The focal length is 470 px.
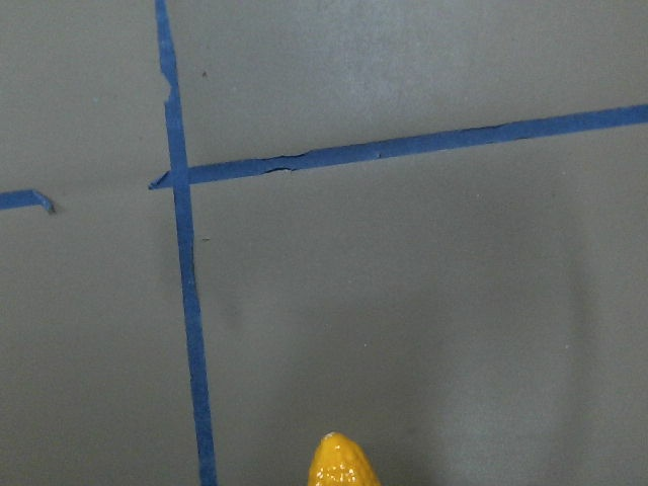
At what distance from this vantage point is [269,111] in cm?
26.8

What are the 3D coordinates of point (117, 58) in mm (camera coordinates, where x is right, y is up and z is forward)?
(-123, 108, 277)

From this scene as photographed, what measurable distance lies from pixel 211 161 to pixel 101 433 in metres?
0.172

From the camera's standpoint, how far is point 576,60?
0.254 m

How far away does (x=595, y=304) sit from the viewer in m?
0.251

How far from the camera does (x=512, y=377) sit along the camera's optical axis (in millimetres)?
254

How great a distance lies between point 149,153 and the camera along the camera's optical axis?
274mm

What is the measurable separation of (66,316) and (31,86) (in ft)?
0.459

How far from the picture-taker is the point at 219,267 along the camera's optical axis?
0.269 m

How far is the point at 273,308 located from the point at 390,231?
79mm

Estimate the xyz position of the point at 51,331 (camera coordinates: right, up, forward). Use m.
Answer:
(-0.163, -0.053, 0.277)

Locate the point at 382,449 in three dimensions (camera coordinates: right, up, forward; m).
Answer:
(0.031, -0.115, 0.259)

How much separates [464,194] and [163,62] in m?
0.189

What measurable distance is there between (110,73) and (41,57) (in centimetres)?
4.6

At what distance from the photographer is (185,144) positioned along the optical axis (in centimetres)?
27.2

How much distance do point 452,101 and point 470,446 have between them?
0.620ft

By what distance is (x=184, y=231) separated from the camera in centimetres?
27.1

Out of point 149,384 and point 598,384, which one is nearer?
point 598,384

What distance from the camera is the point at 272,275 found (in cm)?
26.6
